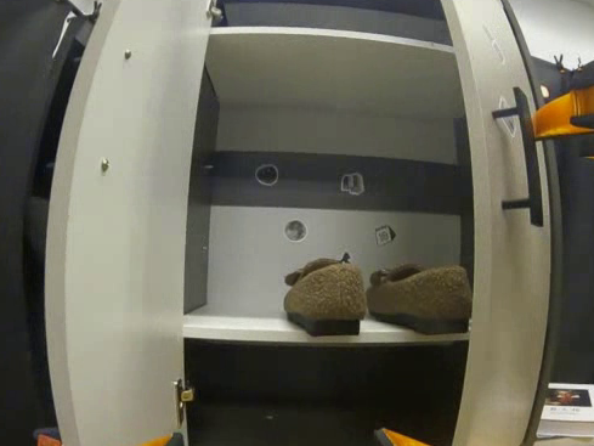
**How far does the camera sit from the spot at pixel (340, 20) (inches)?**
Approx. 24.4 inches.

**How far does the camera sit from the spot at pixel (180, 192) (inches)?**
Approx. 16.3 inches.

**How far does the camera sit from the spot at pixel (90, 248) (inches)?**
Approx. 8.0 inches.

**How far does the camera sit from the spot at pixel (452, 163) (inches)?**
Approx. 29.0 inches.

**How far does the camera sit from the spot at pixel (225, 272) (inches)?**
Approx. 27.9 inches.

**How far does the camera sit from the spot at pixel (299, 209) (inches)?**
Approx. 28.2 inches.

